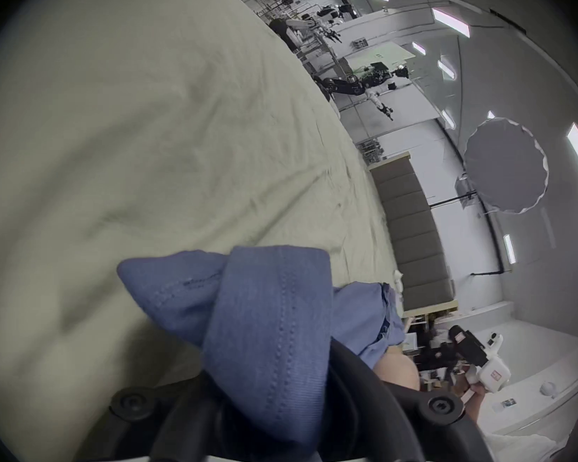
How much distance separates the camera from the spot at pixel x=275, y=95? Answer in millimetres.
The camera is 273 mm from the spot at pixel x=275, y=95.

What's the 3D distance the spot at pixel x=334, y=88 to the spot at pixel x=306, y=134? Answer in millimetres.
Estimated: 2615 mm.

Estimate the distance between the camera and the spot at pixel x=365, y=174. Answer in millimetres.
The camera is 1081 mm from the spot at pixel x=365, y=174.

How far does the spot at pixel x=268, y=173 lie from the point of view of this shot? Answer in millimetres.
193 mm, roughly.

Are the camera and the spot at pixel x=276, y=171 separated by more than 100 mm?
yes

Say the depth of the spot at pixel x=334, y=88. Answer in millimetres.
The depth is 2199 mm.

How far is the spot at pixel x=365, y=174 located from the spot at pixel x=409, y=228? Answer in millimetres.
That's roughly 517 mm.

